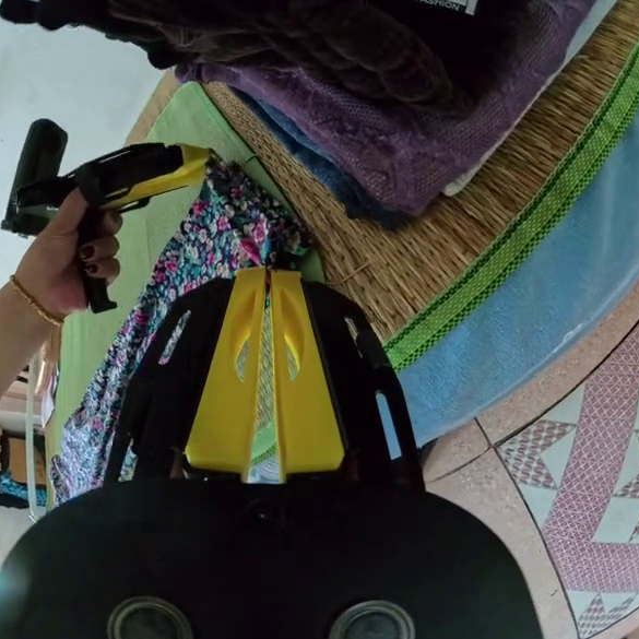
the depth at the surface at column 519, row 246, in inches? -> 4.7
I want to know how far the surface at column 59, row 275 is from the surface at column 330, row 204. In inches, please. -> 8.3
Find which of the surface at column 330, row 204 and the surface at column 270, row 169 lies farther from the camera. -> surface at column 270, row 169
